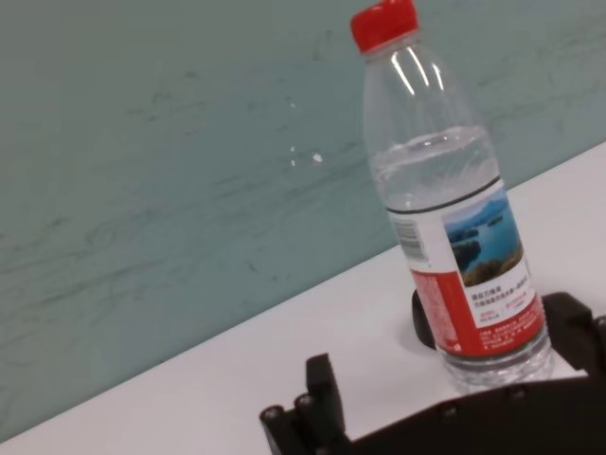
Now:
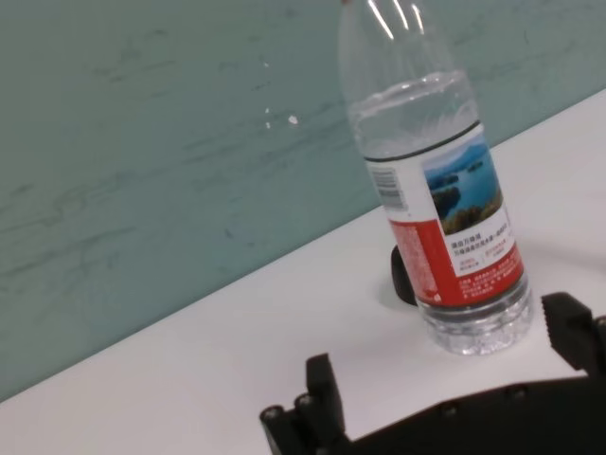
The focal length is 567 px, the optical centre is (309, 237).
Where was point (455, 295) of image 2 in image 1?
[476, 346]
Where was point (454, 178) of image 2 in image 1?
[475, 232]
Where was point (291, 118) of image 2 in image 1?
[315, 157]
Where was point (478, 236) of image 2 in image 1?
[498, 289]
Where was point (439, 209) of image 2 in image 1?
[460, 262]
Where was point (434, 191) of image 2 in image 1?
[454, 244]
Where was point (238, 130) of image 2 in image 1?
[263, 168]
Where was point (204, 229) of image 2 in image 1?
[228, 264]
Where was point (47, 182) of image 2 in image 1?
[80, 217]
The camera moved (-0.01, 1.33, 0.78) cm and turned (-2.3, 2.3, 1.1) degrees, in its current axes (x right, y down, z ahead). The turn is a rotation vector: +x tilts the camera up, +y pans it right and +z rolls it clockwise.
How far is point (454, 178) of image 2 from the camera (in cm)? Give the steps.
Same point in image 1: (475, 232)
Lens distortion: small
Without the rotation = (475, 232) rotated by (2.3, -2.3, -1.1) degrees = (450, 206)
Parallax in y = 206 - 178 = 28 px
Pixels from centre = 206 - 237 = -31 px
Depth = (focal length × move down - pixels from centre × move ahead) / parallax = (567 × 1.33 - (-31) × 0.78) / 28 = (754.11 - (-24.18)) / 28 = 778.29 / 28 = 27.8 cm
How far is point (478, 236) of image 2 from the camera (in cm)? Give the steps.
Same point in image 1: (498, 289)
Lens distortion: small
Without the rotation = (498, 289) rotated by (2.3, -2.3, -1.1) degrees = (473, 262)
Parallax in y = 262 - 236 = 26 px
Pixels from centre = 262 - 237 = 25 px
Depth = (focal length × move down - pixels from centre × move ahead) / parallax = (567 × 1.33 - 25 × 0.78) / 26 = (754.11 - 19.5) / 26 = 734.61 / 26 = 28.3 cm
